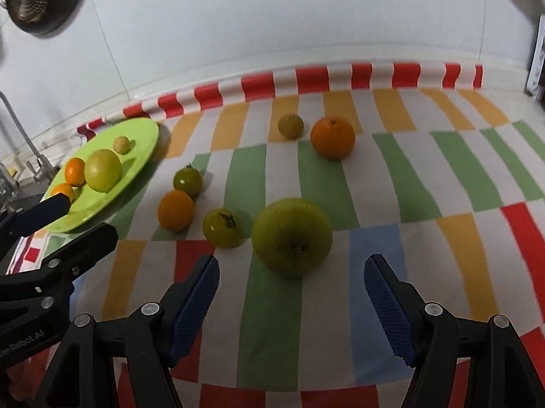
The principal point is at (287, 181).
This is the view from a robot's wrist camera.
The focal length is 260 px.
In the camera's frame, with x right, y down, z forward, what is the (x, y, z) position of the large green apple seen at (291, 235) in inches?
(0.0, 1.0, 5.6)
